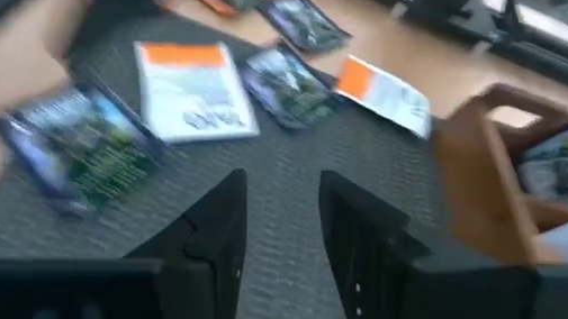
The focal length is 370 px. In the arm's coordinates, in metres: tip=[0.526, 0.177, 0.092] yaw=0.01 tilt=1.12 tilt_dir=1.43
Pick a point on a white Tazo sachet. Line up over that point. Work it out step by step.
White Tazo sachet: pixel (197, 108)
Spot straight below the gripper: (213, 297)
Offset right in the picture ≈ -0.020 m
Offset up in the picture ≈ 0.115 m
Picture right, in the arm's axes = (cos(yaw), sin(yaw)) = (cos(0.01), sin(0.01)) = (1.000, 0.010)
Picture up, in the arm's axes = (-sin(yaw), cos(yaw)) = (-0.010, 1.000)
Move = offset right × picture right + offset up × picture up = -0.020 × (1.000, 0.010) + 0.115 × (-0.010, 1.000) = (-0.021, 0.115) m
New position = tip + move = (0.526, 0.177) + (-0.021, 0.115) = (0.505, 0.292) m
Length of the move = √((-0.021)² + 0.115²) = 0.117 m
Lined up to begin with (within 0.02 m)? 0.117 ≥ 0.02, so no
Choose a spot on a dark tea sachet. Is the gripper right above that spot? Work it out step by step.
Dark tea sachet: pixel (84, 146)
Spot straight below the gripper: (213, 297)
Offset right in the picture ≈ -0.078 m
Offset up in the picture ≈ 0.070 m
Picture right, in the arm's axes = (cos(yaw), sin(yaw)) = (cos(0.01), sin(0.01)) = (1.000, 0.010)
Picture up, in the arm's axes = (-sin(yaw), cos(yaw)) = (-0.010, 1.000)
Move = offset right × picture right + offset up × picture up = -0.078 × (1.000, 0.010) + 0.070 × (-0.010, 1.000) = (-0.079, 0.069) m
New position = tip + move = (0.526, 0.177) + (-0.079, 0.069) = (0.447, 0.246) m
Length of the move = √((-0.079)² + 0.069²) = 0.105 m
Lined up (within 0.02 m)? 0.105 ≥ 0.02, so no
